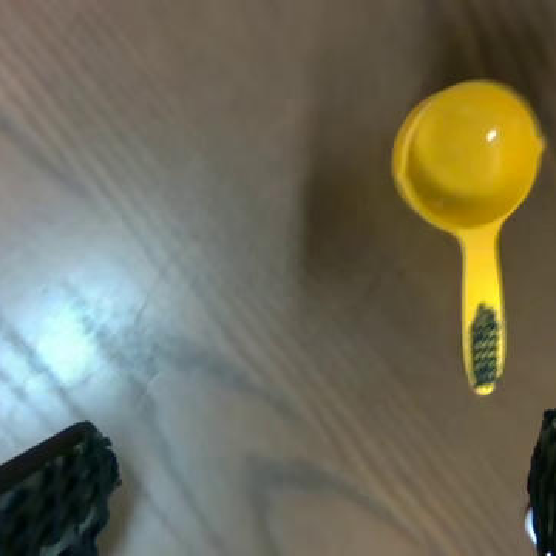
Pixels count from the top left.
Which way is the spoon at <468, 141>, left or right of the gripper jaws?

Right.

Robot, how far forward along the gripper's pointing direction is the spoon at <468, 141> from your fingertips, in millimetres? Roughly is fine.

172 mm.

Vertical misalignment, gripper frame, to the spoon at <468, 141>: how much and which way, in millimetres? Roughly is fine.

Up: 26 mm.

